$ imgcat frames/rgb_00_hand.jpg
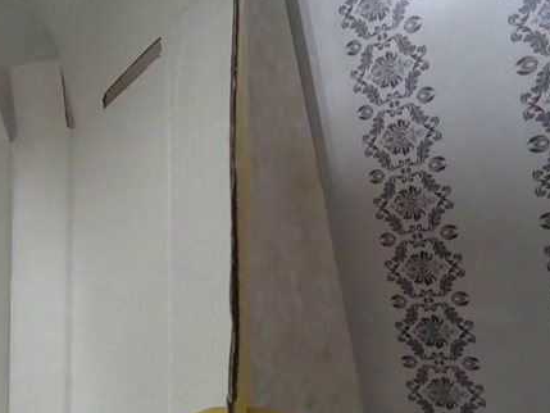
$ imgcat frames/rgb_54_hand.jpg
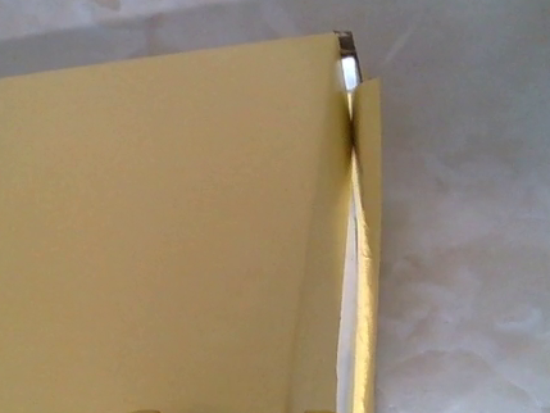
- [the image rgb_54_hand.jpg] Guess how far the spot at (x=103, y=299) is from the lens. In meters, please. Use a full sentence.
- The camera's distance to the spot at (x=103, y=299) comes out to 0.118 meters.
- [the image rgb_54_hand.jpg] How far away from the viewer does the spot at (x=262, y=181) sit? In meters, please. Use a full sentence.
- The camera sees the spot at (x=262, y=181) at a depth of 0.126 meters.
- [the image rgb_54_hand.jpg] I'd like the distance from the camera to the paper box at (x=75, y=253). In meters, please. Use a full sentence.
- The range from the camera to the paper box at (x=75, y=253) is 0.127 meters.
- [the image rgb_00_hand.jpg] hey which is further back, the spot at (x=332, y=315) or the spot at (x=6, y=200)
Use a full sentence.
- Of the spot at (x=332, y=315) and the spot at (x=6, y=200), the one sitting further away is the spot at (x=332, y=315).
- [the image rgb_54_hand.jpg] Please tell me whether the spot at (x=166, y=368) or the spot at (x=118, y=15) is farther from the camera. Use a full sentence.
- Of the spot at (x=166, y=368) and the spot at (x=118, y=15), the more remote from the camera is the spot at (x=118, y=15).
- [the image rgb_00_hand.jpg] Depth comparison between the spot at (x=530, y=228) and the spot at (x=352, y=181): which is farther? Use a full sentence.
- Comparing the spot at (x=352, y=181) and the spot at (x=530, y=228), the more distant object is the spot at (x=352, y=181).
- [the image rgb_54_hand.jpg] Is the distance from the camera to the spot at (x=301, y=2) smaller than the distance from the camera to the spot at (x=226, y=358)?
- No.
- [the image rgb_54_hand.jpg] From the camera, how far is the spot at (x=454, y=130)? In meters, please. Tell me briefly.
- The spot at (x=454, y=130) sits 0.160 meters from the camera.
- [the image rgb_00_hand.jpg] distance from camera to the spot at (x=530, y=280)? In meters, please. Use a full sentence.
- The camera sees the spot at (x=530, y=280) at a depth of 0.420 meters.
